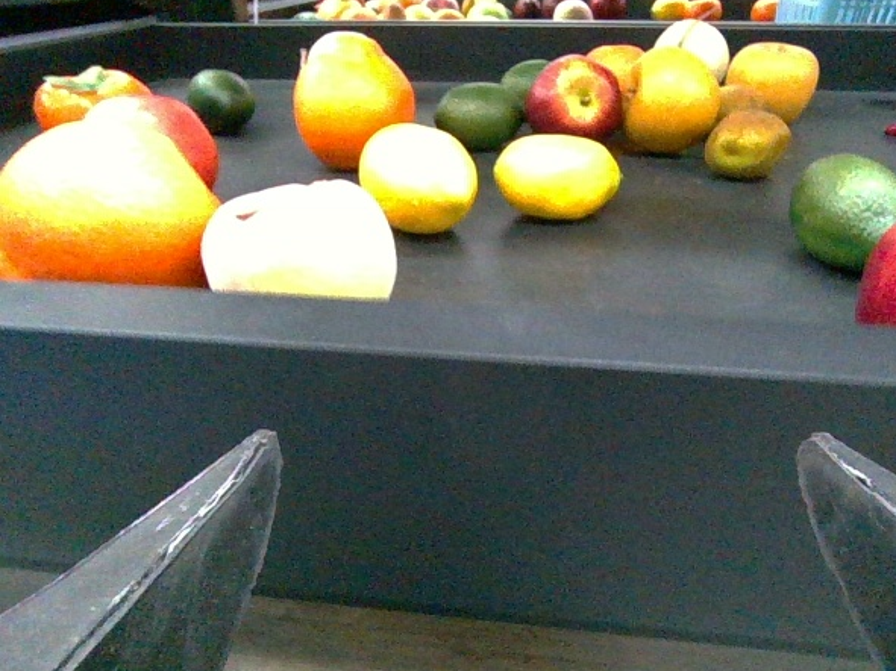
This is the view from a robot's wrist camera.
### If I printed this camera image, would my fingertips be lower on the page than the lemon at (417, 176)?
yes

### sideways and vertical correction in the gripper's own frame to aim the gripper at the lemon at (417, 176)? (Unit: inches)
1.9 to the left, 1.3 down

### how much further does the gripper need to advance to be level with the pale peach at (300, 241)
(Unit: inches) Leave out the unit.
5.2

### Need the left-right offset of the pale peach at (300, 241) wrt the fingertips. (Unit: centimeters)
7.7 to the left

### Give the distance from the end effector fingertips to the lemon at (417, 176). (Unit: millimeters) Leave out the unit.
276

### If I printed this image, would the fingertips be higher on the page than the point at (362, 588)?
yes

